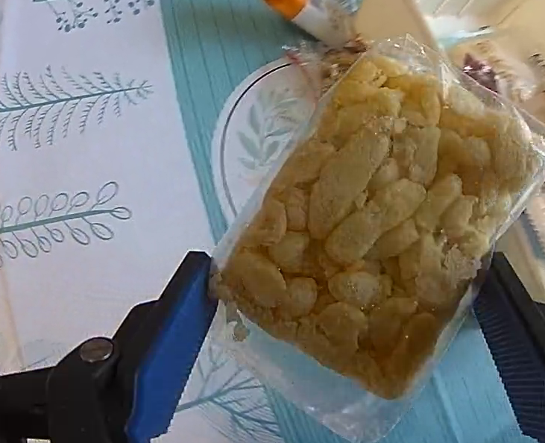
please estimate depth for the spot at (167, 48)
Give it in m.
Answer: The depth is 0.333 m.
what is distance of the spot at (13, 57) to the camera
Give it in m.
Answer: Roughly 0.292 m.
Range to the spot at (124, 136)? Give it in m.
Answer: Around 0.304 m.
